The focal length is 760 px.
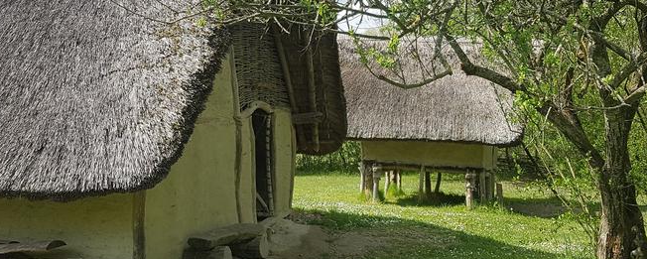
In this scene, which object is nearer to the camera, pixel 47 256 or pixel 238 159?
pixel 47 256

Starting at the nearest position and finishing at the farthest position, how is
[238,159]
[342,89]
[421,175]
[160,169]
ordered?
[160,169]
[238,159]
[342,89]
[421,175]

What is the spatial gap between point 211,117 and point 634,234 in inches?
185

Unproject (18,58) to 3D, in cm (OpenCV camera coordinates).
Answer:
(-308, -72, 755)

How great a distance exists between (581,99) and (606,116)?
552 mm

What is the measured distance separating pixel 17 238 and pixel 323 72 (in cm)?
501

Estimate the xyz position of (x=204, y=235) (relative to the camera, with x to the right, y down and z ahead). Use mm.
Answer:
(-1311, 1173, 8336)

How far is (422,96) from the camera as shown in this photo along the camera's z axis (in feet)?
54.7

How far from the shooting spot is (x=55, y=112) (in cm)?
699

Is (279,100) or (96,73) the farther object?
(279,100)

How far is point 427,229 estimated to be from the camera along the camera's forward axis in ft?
40.8

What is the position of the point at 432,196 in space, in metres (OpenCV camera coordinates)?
(2.55, 1.58, 17.82)

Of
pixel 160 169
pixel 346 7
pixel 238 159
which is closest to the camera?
pixel 346 7

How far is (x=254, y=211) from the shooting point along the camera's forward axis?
9916 millimetres

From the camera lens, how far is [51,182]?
6479 mm

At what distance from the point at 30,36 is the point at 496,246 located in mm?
7054

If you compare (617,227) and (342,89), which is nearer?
(617,227)

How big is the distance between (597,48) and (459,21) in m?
2.31

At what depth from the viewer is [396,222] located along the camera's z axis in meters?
13.0

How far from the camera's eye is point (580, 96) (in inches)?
303

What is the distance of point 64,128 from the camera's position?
6852 mm

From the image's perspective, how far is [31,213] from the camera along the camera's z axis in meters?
7.30

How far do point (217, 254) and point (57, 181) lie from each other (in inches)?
88.5
